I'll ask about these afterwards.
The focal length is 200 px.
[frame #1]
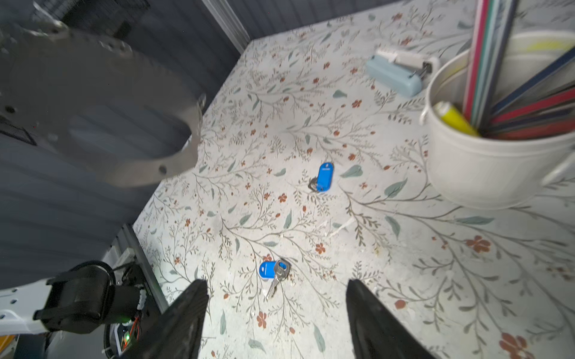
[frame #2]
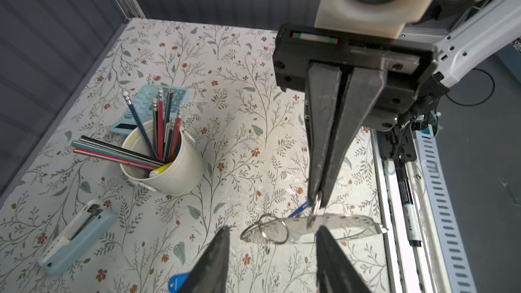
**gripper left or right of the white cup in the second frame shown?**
right

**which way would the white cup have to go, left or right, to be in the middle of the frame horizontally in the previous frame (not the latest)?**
left

